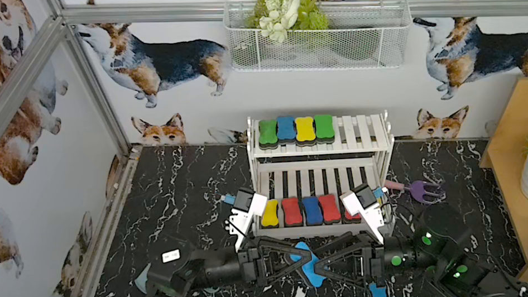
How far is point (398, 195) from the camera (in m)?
1.125
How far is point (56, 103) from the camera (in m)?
0.932
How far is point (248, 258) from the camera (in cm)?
59.7
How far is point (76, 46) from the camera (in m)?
0.986
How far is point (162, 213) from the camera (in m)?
1.086
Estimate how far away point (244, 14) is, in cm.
93.5
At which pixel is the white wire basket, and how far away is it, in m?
(356, 25), 0.955 m
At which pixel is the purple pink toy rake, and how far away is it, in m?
(421, 189), 1.131 m
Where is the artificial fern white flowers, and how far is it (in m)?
(283, 8), 0.804 m
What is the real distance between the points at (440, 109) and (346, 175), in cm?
40.3
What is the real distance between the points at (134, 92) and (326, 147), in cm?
60.4
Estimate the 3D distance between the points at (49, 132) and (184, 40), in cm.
37.1
